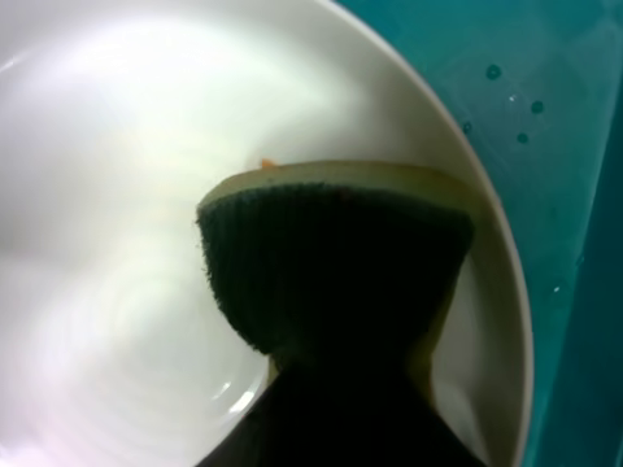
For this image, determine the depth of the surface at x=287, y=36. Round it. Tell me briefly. Roughly 10 cm from the viewpoint.
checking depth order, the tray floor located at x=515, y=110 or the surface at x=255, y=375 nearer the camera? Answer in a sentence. It looks like the tray floor located at x=515, y=110 is nearer.
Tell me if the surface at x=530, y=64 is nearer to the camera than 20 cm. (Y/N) Y.
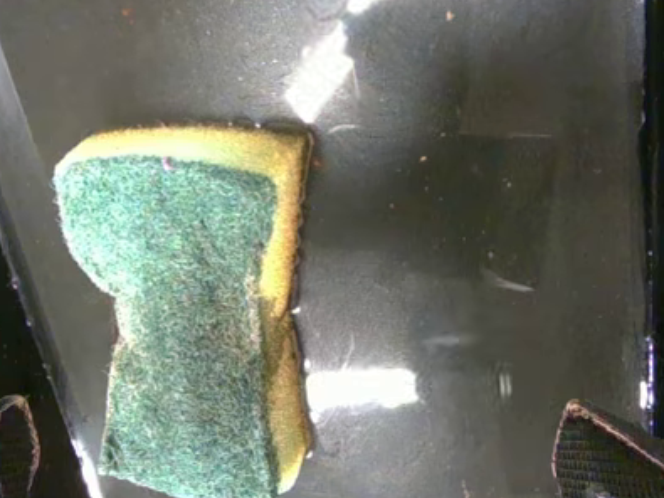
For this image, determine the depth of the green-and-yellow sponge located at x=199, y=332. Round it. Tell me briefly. Roughly 13 cm from the viewpoint.
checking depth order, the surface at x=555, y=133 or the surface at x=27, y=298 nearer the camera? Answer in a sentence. It looks like the surface at x=555, y=133 is nearer.
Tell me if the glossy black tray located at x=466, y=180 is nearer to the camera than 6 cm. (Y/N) N.
